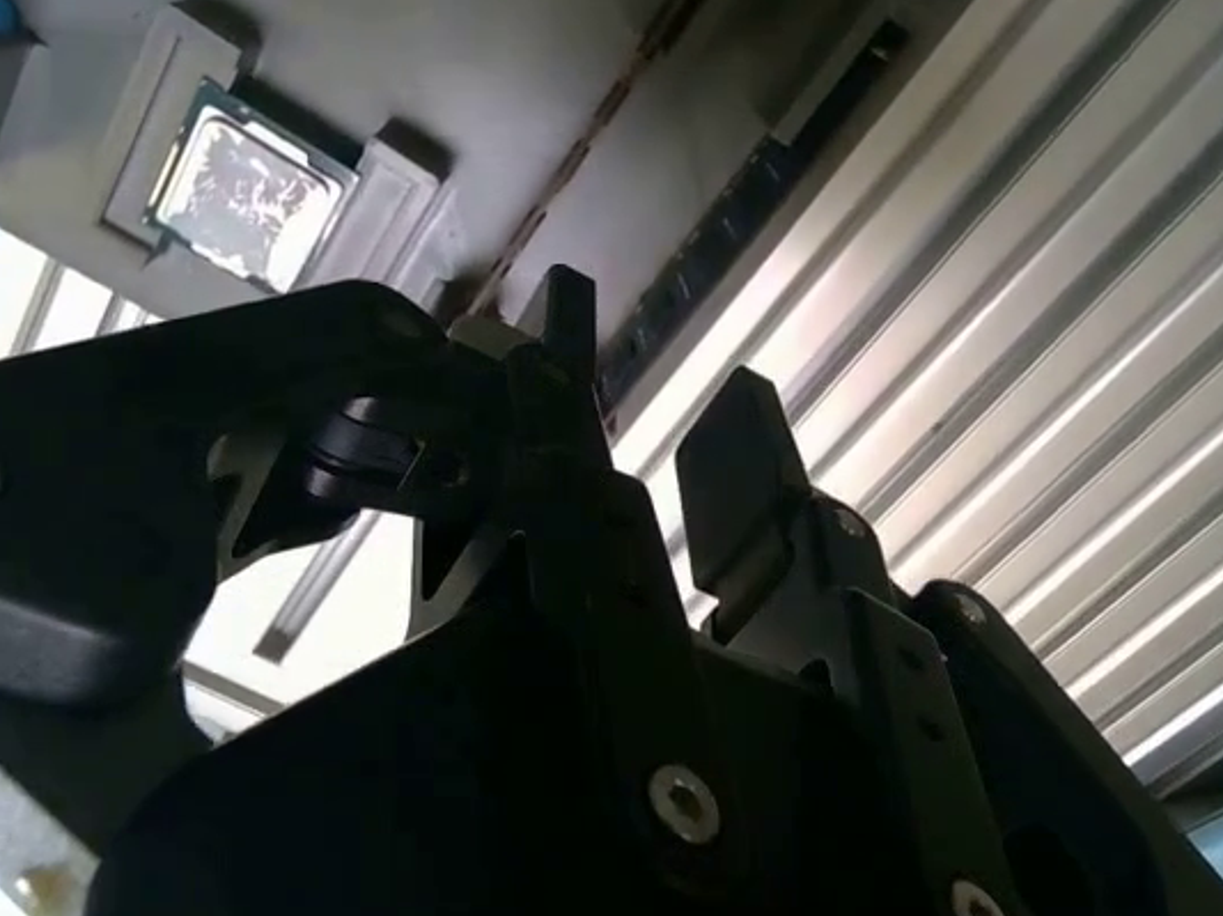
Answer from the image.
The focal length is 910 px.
### What distance separates the square silver processor chip from the camera? Give it in inches. Answer in JSON.
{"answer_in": 8}

